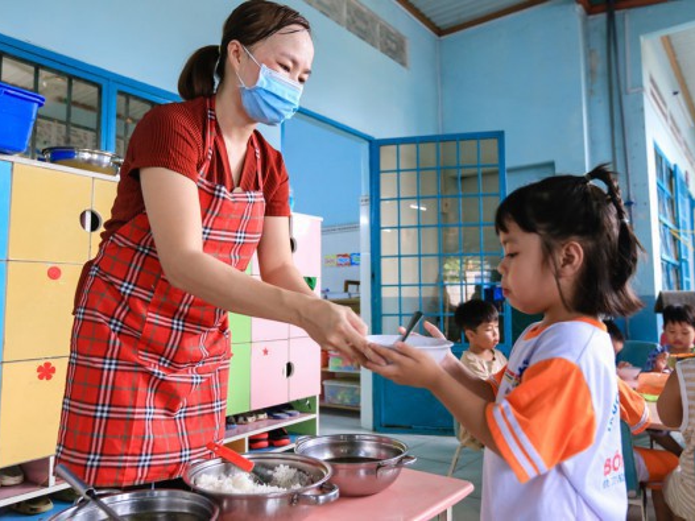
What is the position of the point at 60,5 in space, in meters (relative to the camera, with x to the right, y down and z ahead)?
(-1.41, -1.25, 2.77)

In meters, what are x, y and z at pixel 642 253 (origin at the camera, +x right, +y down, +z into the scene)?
(0.66, -0.01, 1.21)

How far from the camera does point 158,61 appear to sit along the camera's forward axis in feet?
10.5

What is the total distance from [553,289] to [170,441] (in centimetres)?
79

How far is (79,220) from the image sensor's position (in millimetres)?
2452

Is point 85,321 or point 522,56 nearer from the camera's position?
point 85,321

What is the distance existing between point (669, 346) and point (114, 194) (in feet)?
11.6

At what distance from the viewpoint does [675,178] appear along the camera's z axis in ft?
23.8

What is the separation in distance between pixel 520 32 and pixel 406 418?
4002 mm

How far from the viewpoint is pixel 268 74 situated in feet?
4.03

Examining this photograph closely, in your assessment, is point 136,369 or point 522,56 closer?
point 136,369

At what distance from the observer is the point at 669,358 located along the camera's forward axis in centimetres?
327

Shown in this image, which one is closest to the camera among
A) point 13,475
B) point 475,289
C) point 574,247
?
point 574,247

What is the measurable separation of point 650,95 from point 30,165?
19.5ft

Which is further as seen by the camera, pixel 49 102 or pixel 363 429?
pixel 363 429

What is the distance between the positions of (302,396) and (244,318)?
0.74 metres

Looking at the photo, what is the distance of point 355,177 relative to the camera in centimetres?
702

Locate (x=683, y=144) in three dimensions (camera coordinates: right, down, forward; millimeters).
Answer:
(5236, -1807, 8440)

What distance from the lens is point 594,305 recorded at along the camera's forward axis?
1.06 metres

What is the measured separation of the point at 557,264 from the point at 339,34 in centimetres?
407

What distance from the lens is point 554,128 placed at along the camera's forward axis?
17.6 feet

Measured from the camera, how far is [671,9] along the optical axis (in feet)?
17.2

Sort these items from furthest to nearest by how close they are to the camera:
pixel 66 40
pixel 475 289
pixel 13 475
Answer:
pixel 475 289 > pixel 66 40 > pixel 13 475
